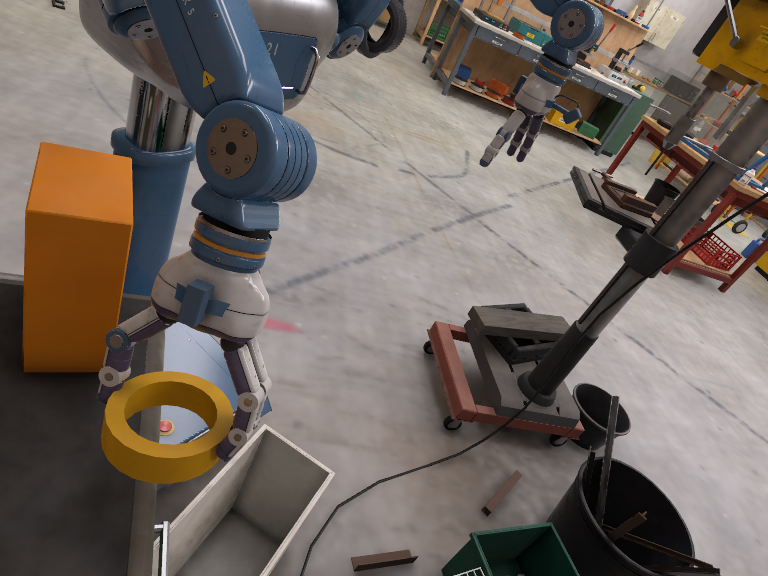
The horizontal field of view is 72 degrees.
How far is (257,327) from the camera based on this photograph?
425 mm

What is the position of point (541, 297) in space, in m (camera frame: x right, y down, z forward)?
(0.992, 0.060, 3.327)

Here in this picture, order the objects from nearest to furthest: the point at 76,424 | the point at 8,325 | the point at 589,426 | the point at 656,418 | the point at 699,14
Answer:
the point at 76,424 → the point at 8,325 → the point at 589,426 → the point at 656,418 → the point at 699,14

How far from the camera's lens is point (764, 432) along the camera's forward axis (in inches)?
122.97

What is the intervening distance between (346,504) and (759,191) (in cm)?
431.8

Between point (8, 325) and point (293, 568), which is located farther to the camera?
point (293, 568)

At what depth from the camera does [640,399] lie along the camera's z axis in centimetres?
285.9

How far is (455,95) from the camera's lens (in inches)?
265.19

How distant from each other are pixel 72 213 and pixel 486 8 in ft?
23.439

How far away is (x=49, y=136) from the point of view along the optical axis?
8.429ft

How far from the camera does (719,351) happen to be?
3.782 metres

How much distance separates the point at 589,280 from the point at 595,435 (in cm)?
180.4

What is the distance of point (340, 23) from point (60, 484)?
92.4 centimetres

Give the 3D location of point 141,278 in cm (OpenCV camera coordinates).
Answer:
(-61.6, -2.4, 134.3)

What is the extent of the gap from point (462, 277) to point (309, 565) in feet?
6.429

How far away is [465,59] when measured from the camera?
22.627 ft

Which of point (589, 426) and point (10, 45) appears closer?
point (589, 426)

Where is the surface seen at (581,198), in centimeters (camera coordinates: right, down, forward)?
(69.0, -31.3, 184.7)

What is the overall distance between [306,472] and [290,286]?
3.971 ft

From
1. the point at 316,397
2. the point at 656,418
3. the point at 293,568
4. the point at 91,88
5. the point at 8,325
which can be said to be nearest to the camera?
the point at 8,325

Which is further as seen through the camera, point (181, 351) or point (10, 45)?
point (10, 45)

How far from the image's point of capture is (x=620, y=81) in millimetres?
6877

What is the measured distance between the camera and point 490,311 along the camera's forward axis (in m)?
2.214
